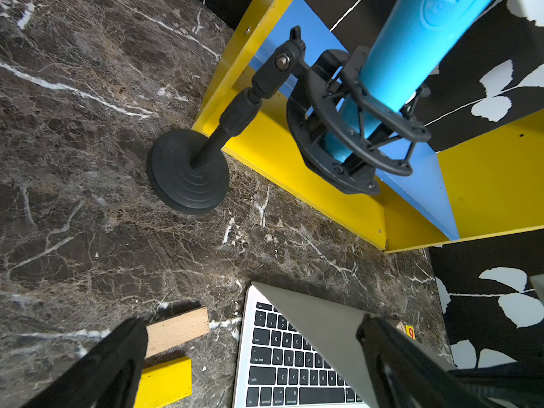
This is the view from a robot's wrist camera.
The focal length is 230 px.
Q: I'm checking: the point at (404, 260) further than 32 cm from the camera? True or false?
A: true
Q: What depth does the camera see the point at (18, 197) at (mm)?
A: 181
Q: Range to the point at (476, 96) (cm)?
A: 58.2
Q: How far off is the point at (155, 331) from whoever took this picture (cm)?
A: 21.0
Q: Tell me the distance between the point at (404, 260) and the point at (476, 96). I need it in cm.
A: 40.5
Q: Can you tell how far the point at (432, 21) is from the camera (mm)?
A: 104
